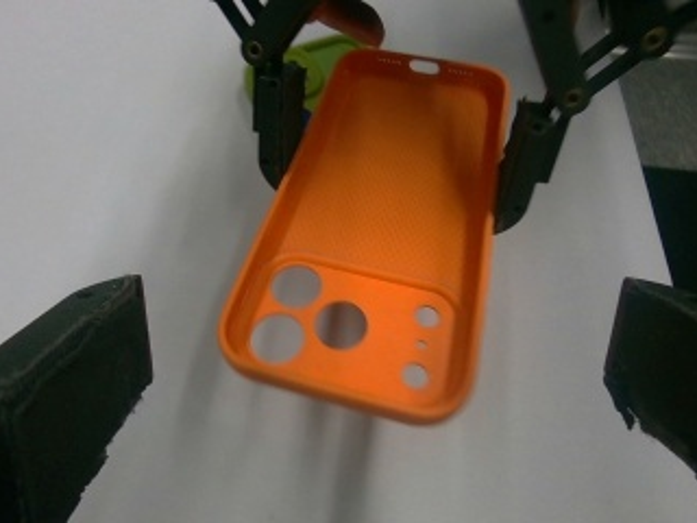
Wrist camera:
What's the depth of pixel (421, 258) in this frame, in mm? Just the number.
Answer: 163
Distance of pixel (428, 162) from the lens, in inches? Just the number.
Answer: 7.3
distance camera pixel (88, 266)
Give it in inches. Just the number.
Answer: 8.7
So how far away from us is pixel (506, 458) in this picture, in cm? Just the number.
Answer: 18.9
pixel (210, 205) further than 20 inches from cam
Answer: no
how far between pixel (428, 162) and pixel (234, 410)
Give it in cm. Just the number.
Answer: 12.7
